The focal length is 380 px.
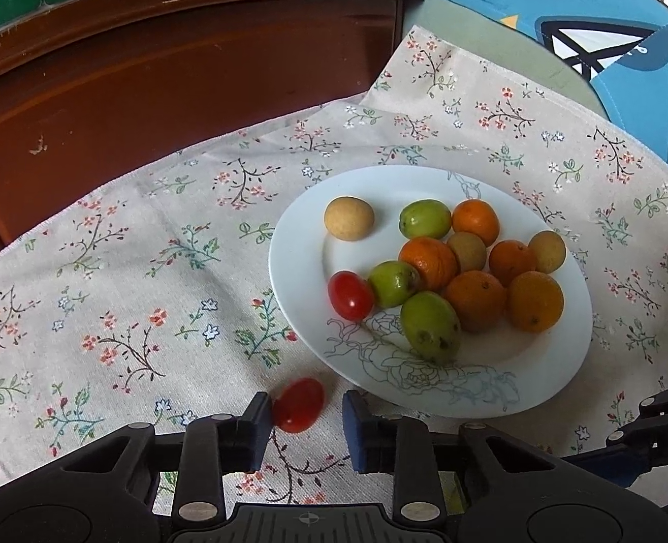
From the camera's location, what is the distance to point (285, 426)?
15.2 cm

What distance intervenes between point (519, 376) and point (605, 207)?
226mm

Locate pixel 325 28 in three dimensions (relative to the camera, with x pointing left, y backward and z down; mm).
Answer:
(4, -314, -238)

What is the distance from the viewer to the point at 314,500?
13.6 cm

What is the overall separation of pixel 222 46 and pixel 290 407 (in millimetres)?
279

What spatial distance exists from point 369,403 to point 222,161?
0.223 meters

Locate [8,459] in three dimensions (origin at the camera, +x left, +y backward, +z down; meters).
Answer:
(0.170, -0.124, 0.094)

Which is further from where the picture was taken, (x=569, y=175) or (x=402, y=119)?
(x=402, y=119)

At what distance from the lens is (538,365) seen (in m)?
0.175

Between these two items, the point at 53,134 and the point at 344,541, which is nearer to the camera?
the point at 344,541

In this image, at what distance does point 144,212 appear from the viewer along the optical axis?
0.254m

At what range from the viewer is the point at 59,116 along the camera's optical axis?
0.681ft

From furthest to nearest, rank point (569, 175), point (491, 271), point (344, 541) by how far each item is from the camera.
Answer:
point (569, 175)
point (491, 271)
point (344, 541)

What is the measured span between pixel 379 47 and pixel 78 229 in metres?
0.353

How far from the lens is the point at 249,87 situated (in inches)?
12.20

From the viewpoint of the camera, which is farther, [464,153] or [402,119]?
[402,119]

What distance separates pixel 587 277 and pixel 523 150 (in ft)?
0.514

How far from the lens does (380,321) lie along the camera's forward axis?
19.9 cm

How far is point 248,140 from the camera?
334 millimetres

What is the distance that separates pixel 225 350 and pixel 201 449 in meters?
0.103

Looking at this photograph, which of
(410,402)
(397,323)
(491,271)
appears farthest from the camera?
(491,271)

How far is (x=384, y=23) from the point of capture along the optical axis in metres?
0.353

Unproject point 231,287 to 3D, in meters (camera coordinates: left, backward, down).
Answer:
(0.060, -0.216, 0.009)
